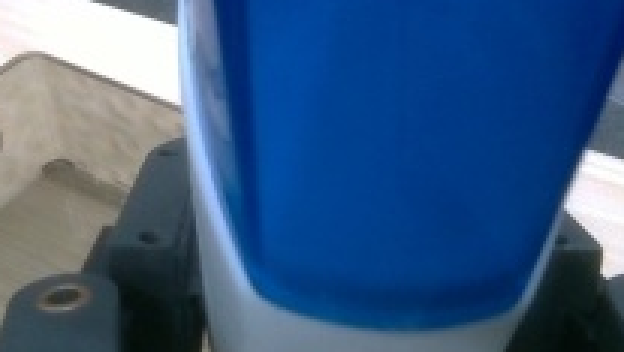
how far is the spot at column 94, row 176 from the spot at column 64, row 16 in real life
Around 191 millimeters.

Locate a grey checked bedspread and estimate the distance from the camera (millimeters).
Grey checked bedspread not found.

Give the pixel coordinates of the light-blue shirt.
Not in frame.

